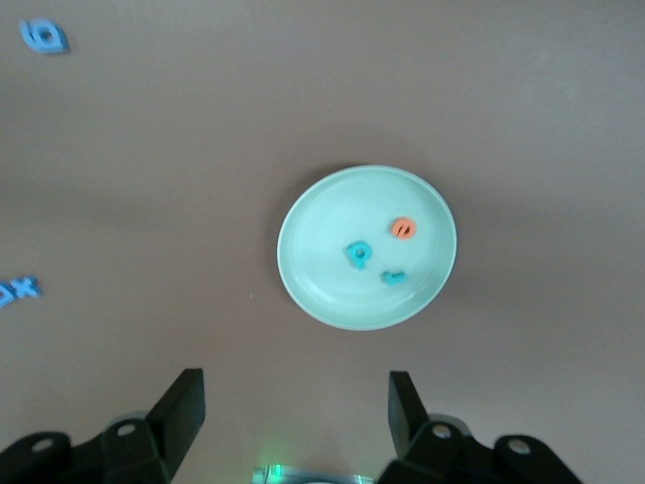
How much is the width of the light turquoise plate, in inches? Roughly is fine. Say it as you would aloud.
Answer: eight inches
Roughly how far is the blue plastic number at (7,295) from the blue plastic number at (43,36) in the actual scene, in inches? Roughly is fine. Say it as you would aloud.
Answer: twelve inches
